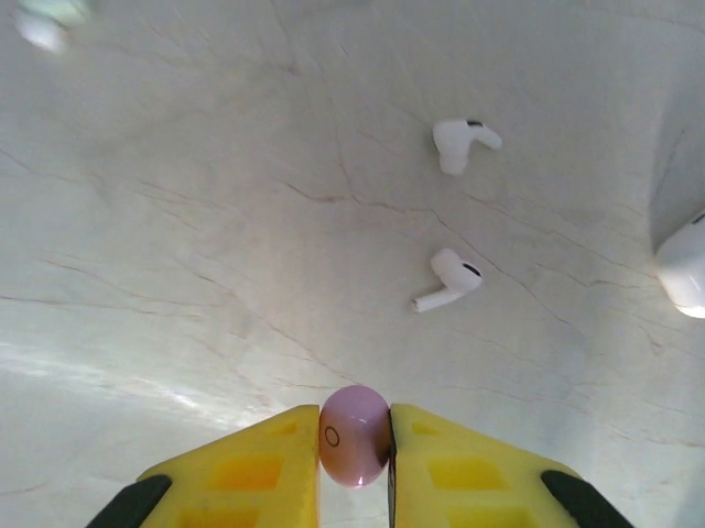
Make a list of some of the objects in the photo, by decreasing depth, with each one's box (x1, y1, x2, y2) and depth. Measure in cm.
white wireless earbud: [413, 249, 482, 312]; 18.4 cm
white wireless earbud: [433, 120, 502, 176]; 17.7 cm

